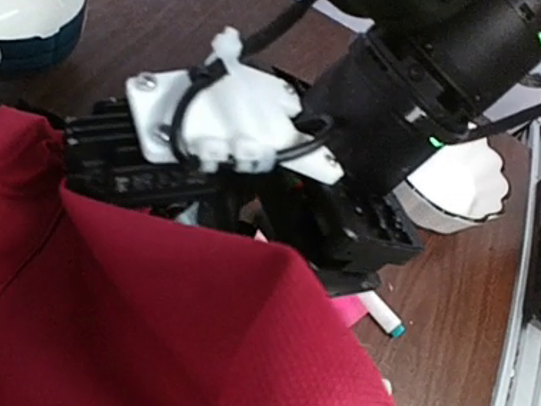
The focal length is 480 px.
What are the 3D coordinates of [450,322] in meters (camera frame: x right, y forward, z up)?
(0.146, 0.364, -0.095)

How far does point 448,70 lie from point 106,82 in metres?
0.312

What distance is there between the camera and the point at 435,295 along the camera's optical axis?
1.229 feet

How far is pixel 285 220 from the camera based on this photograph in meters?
0.189

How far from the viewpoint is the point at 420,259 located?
388mm

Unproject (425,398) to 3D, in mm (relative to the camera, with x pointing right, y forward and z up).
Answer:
(115, 322, -142)

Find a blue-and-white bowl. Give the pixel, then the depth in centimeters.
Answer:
(19,10), 36.0 centimeters

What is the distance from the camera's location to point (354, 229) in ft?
0.563

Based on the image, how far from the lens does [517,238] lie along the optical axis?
44.7 cm

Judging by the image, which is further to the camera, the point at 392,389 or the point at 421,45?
the point at 392,389

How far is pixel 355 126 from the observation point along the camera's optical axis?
0.586 ft

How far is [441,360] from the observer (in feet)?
1.122

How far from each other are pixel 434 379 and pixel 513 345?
9.8cm

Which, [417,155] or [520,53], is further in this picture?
[417,155]

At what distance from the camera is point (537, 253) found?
1.399 ft

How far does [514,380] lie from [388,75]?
1.036 feet

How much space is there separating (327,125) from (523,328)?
32.3 centimetres

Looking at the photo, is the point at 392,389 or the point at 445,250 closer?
the point at 392,389
